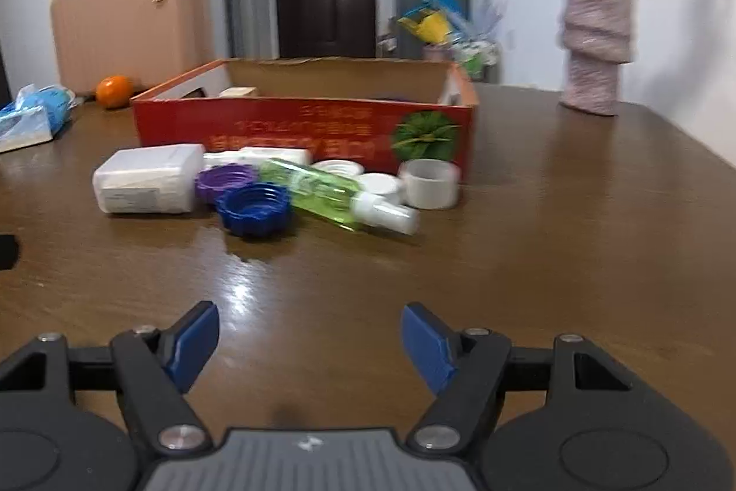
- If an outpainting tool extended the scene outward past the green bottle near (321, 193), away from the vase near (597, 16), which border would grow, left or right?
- Left
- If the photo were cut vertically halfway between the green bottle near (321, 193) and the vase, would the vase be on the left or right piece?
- Right
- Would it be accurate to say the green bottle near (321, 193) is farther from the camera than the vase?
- No
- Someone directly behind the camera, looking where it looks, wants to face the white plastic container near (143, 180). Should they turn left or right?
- Left
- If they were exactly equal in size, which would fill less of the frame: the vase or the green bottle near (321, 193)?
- The vase
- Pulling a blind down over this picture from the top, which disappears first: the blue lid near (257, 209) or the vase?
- The vase
